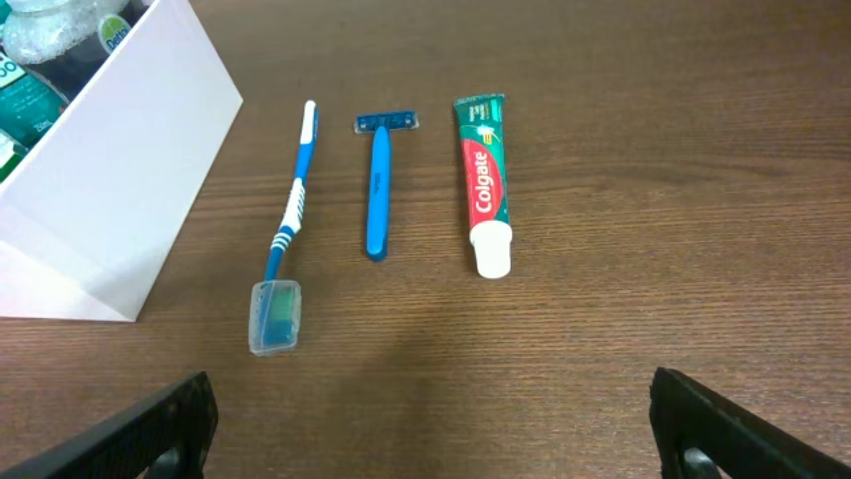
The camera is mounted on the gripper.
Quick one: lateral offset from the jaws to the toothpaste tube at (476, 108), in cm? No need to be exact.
Around 3cm right.

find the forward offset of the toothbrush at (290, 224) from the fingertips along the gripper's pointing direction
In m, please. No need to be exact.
About 0.16m along the axis.

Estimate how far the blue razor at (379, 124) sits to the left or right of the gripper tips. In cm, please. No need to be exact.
Probably 3cm left.

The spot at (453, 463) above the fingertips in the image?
No.

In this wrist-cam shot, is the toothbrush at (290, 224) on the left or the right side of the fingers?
Left for the toothbrush at (290, 224).

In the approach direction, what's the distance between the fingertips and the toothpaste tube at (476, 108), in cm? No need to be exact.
Roughly 22cm ahead of the tips.

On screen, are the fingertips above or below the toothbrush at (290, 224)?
In the image, the fingertips are below the toothbrush at (290, 224).

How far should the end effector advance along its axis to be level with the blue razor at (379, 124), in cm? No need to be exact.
The blue razor at (379, 124): 23cm.

